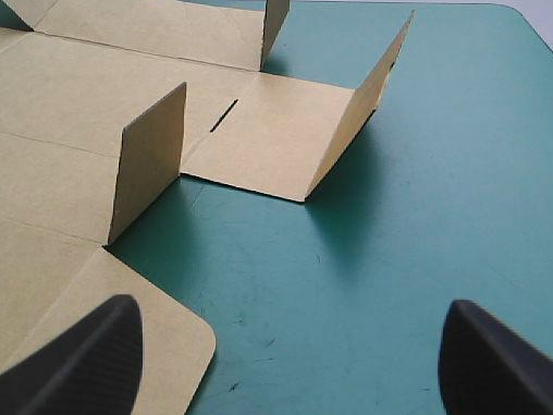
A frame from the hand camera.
What is the Euclidean distance between the spot at x=65, y=60 and the spot at x=36, y=90 (mm)?
Around 65 mm
Compute the depth of the spot at x=203, y=16 in camera coordinates. I need it in mm.
Around 612 mm
What distance is the spot at x=226, y=300 from the camera at (mm)?
Around 333 mm
Between the spot at x=205, y=342 and the spot at x=65, y=60, which is nearer the lens?
The spot at x=205, y=342
How far does the spot at x=119, y=9 lie from the point of view of this shot (mm)?
Around 630 mm
The spot at x=36, y=90 — depth (mm)?
Around 514 mm
